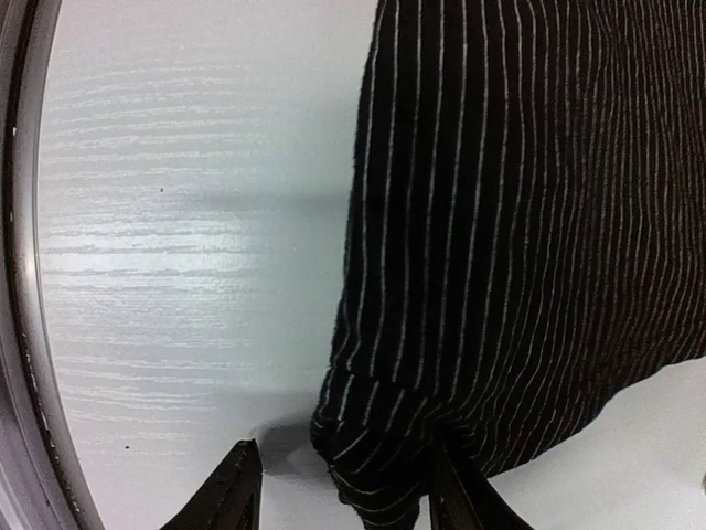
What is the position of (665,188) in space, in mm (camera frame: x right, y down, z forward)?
(113, -27, 99)

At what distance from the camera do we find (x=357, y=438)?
0.304 feet

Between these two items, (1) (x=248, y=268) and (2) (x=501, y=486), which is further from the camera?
(2) (x=501, y=486)

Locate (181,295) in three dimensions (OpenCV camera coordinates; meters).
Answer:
(-0.040, 0.007, 0.088)

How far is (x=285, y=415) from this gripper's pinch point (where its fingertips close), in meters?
0.020

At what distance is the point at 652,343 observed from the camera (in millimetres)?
109

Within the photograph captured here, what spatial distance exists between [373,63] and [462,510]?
4.12 inches

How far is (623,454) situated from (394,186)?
15.8 centimetres

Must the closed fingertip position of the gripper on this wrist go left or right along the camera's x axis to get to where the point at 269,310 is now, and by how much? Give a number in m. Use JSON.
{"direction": "left", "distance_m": 0.018}

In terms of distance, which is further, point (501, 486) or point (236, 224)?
point (501, 486)

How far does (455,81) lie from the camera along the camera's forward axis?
0.086m

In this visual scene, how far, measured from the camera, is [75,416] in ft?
0.284

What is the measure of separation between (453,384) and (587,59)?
0.109 m

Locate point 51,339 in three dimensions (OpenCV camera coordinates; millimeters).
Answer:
(-82, 21, 83)

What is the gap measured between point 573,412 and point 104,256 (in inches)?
5.94

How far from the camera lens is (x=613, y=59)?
0.092 metres

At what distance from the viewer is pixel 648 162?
9.8 cm

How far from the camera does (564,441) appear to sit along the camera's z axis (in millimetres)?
111

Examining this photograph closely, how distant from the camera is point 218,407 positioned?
93 millimetres

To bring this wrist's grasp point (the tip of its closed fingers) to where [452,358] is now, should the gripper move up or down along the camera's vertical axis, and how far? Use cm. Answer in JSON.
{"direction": "up", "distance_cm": 2.8}

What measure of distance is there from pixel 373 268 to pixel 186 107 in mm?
61

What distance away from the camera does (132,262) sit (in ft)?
0.278

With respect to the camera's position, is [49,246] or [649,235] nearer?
[49,246]

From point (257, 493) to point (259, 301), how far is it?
0.173 ft

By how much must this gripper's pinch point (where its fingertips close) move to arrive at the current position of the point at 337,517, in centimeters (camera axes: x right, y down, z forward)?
(-0.2, 2.9, 1.0)
